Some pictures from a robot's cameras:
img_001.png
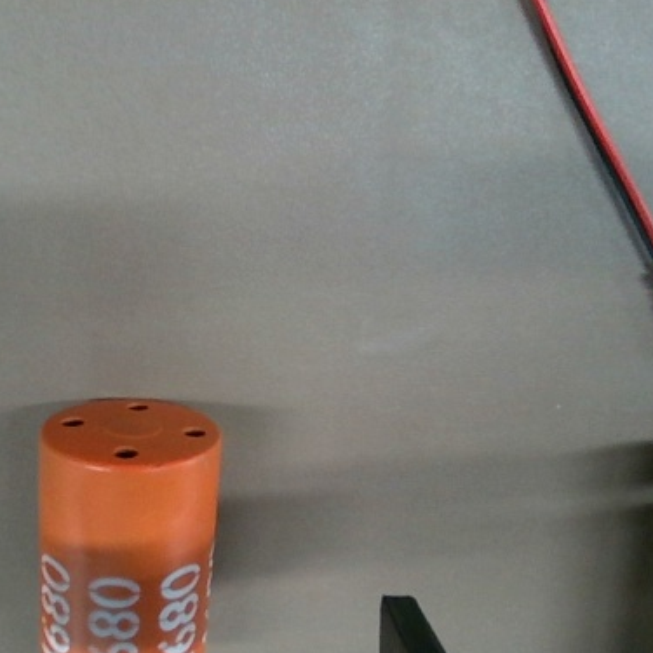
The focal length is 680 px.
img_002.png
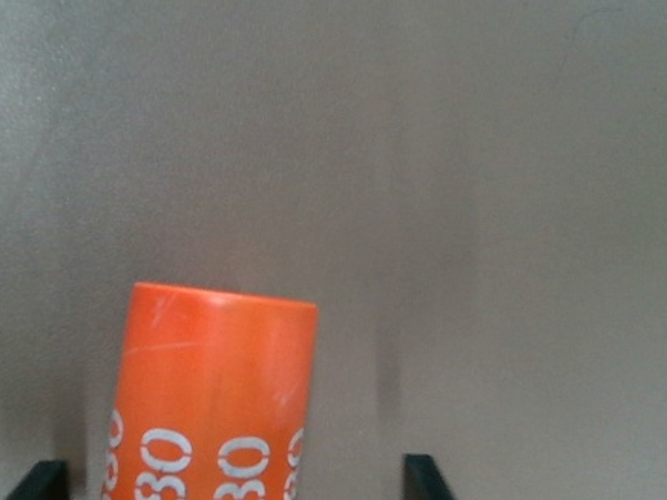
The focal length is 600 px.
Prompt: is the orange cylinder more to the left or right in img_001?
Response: Left.

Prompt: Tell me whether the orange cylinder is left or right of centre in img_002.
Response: Left.

